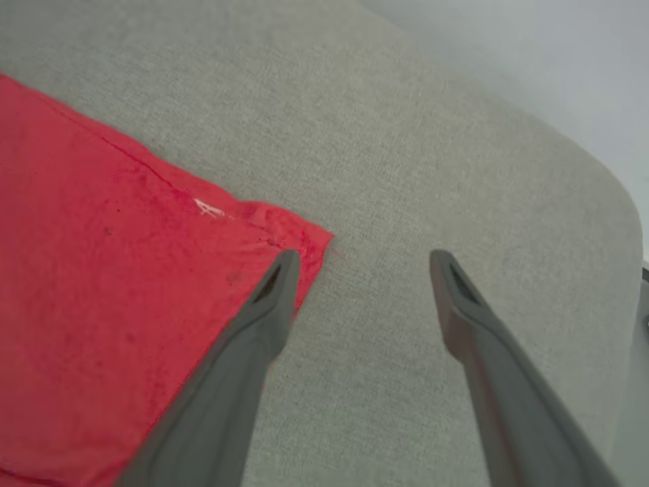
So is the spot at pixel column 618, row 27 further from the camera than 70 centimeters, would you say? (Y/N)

N

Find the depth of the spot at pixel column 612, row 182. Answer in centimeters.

In camera coordinates, the spot at pixel column 612, row 182 has a depth of 31.3 centimeters.

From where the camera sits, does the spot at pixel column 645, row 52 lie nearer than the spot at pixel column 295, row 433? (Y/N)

N

